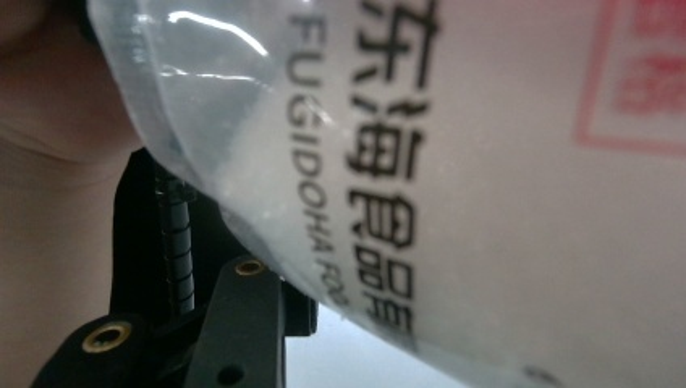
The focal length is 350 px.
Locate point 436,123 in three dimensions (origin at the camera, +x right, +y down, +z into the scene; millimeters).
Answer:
(12, -9, 47)

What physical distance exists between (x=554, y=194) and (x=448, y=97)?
0.02 m

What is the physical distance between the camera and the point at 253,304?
78mm

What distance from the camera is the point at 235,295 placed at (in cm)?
8.1

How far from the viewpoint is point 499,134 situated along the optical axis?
1.73 inches

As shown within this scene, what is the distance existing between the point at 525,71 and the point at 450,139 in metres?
0.01

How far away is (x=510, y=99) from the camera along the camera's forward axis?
43 millimetres

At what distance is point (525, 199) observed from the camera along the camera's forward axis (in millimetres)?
44

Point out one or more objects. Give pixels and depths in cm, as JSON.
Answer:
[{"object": "pouch", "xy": [487, 162], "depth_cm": 4.5}]

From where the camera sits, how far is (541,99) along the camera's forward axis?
0.04 m

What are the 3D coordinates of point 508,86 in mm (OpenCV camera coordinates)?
(20, -13, 42)

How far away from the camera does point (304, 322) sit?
93 millimetres

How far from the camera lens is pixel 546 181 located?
0.04m
